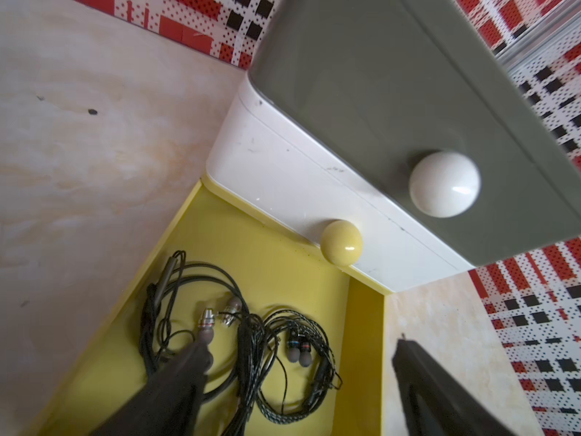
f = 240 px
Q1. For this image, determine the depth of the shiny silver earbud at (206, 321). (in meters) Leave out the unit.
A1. 0.193

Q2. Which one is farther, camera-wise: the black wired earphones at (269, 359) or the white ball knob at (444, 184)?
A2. black wired earphones

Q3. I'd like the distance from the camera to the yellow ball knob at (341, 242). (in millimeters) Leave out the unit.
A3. 154

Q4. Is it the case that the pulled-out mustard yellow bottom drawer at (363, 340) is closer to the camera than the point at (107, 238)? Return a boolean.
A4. False

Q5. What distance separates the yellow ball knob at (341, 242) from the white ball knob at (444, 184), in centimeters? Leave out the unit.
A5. 6.7

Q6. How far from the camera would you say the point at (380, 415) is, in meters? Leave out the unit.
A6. 0.182

